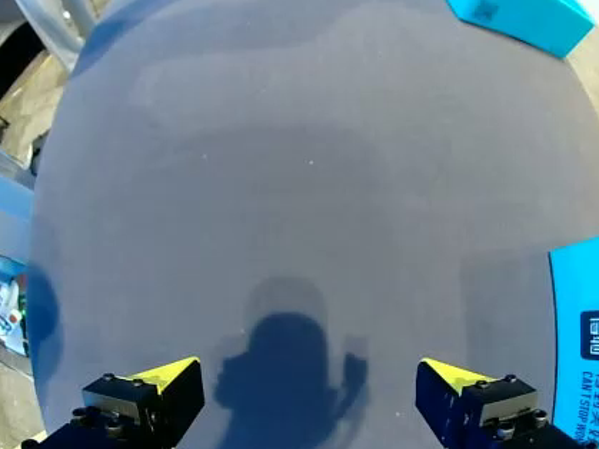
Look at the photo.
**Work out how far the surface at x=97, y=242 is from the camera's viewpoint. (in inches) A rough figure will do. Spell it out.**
Ten inches.

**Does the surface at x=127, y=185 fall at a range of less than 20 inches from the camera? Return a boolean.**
True

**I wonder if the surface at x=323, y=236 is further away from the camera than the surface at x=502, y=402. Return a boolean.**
True

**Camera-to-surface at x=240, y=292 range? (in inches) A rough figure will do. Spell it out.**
Ten inches.

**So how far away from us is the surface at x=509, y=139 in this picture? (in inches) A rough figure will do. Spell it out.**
Twelve inches.

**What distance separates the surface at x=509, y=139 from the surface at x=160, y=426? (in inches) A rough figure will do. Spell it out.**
Seventeen inches.

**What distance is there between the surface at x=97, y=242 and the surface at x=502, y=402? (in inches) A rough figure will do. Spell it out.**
Thirteen inches.

